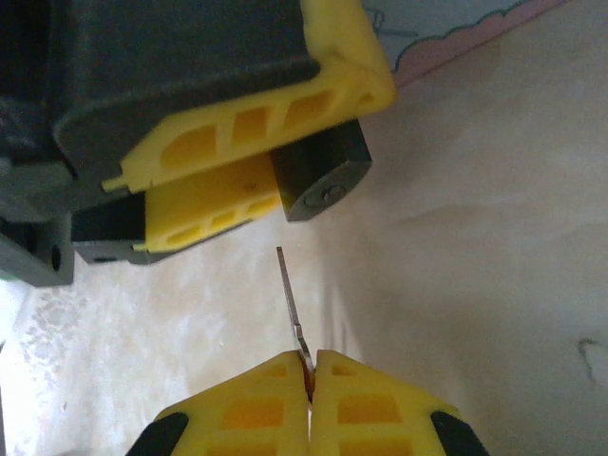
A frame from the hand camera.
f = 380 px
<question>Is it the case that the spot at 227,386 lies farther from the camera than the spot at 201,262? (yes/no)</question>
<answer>No</answer>
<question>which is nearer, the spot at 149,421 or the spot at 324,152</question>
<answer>spot at 324,152</answer>
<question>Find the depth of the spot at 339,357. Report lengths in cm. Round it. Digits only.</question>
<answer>9</answer>
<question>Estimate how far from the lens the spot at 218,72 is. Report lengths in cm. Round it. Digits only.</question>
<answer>6</answer>
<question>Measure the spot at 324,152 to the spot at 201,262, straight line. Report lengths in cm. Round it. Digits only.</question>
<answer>12</answer>
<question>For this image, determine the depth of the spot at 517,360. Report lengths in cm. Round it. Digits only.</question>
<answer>8</answer>
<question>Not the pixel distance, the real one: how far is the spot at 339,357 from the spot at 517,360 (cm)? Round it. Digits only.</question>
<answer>4</answer>
